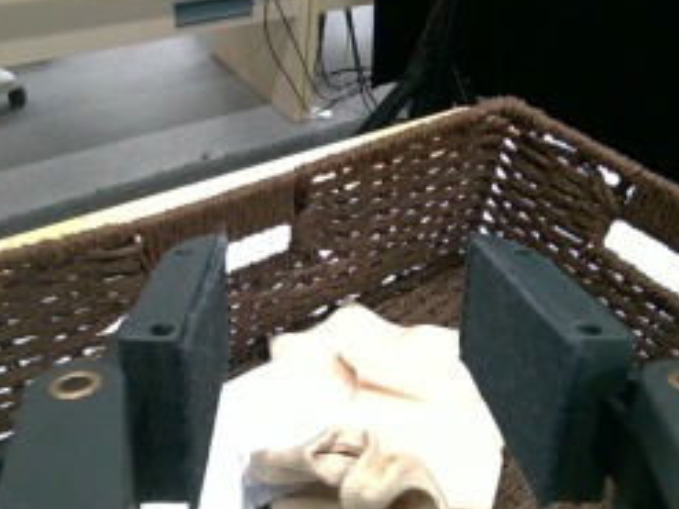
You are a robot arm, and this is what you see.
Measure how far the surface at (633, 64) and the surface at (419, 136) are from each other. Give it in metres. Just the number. 1.182
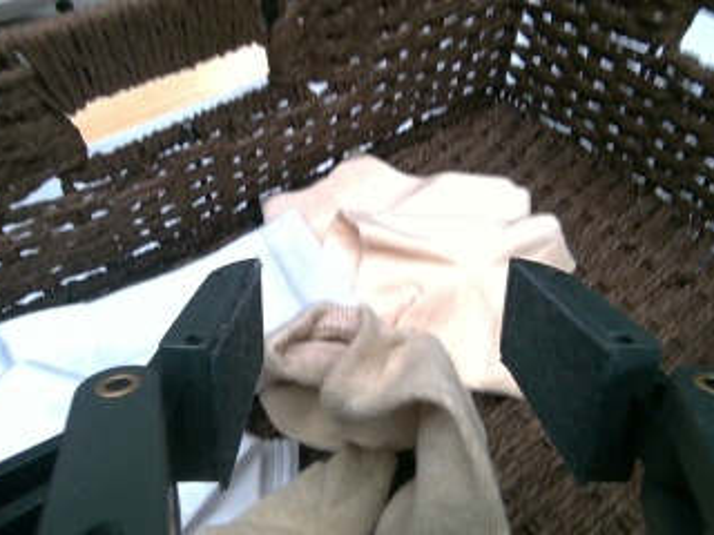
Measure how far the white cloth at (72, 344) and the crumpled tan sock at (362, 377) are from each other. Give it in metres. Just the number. 0.126
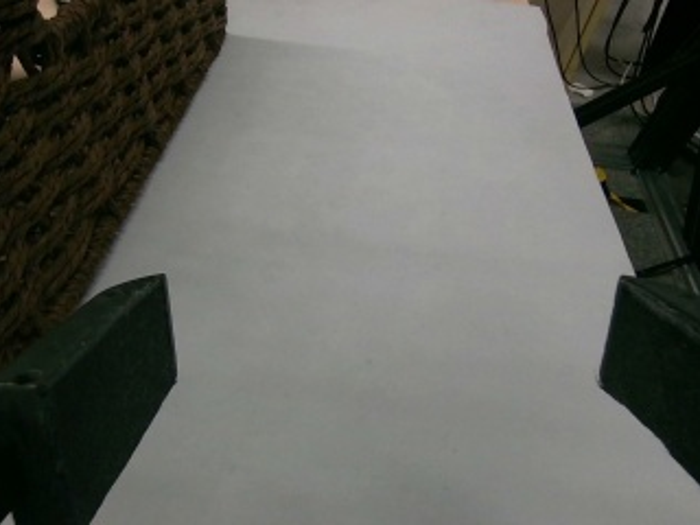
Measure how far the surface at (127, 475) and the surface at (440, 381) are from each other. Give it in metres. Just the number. 0.100
